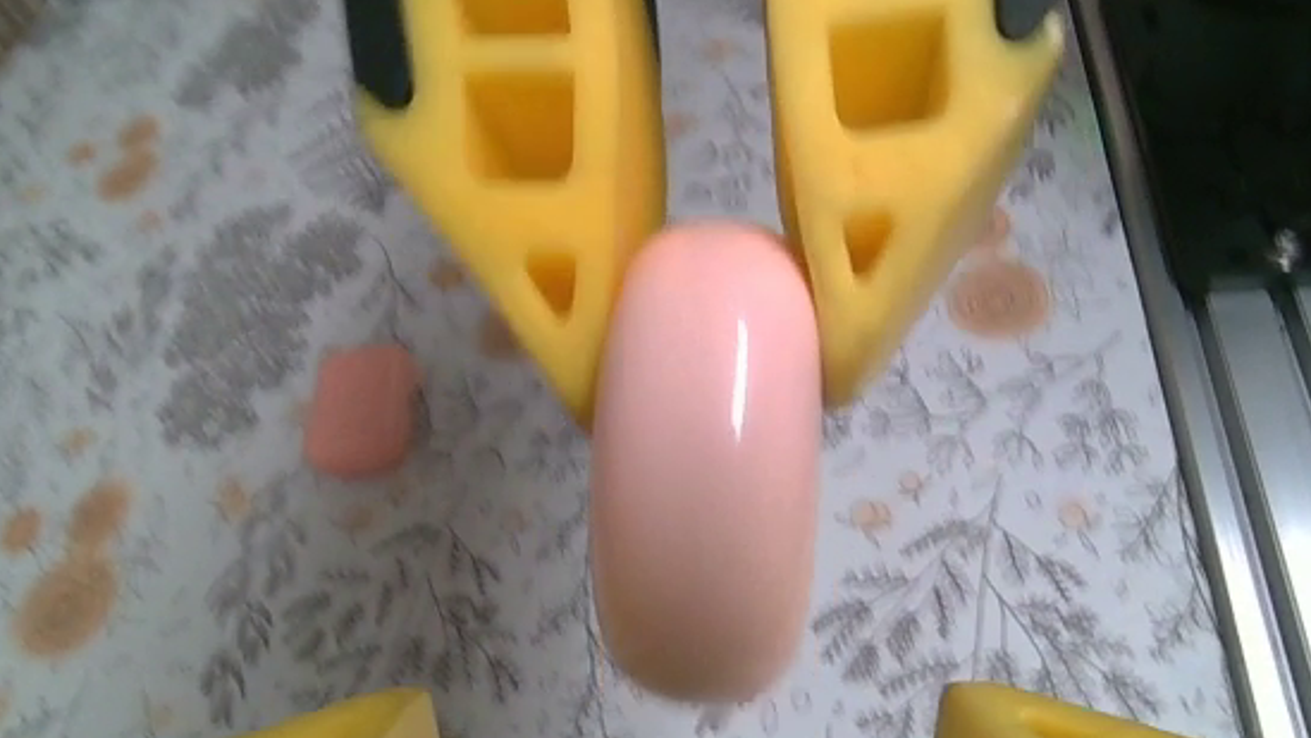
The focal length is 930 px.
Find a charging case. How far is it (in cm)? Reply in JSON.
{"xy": [705, 454], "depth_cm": 7.7}
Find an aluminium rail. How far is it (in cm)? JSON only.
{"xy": [1307, 507], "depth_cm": 29.7}
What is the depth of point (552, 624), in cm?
33.2
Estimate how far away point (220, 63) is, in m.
0.600
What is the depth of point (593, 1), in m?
0.084
